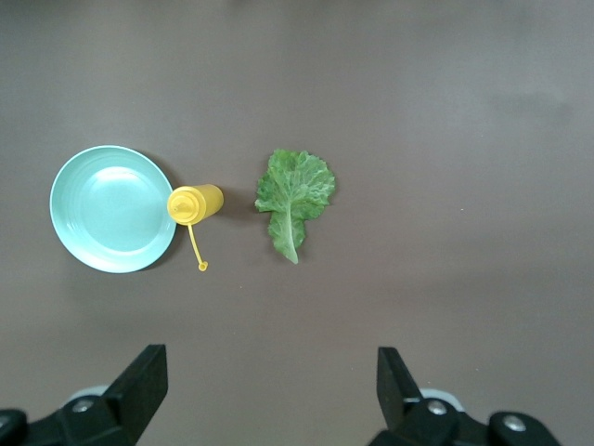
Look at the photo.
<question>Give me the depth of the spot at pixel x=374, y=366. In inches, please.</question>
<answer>24.3 inches or so.</answer>
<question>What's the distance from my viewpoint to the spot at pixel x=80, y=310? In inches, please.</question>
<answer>Estimated at 23.9 inches.</answer>
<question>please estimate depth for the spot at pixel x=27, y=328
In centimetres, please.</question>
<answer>I'd say 61.2 centimetres.</answer>
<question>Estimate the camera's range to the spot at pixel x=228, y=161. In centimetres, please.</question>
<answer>Roughly 56.7 centimetres.</answer>
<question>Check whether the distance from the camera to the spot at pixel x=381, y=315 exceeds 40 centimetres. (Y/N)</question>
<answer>Y.</answer>
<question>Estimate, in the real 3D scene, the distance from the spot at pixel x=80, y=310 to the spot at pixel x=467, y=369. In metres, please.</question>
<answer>0.672 metres or so.</answer>
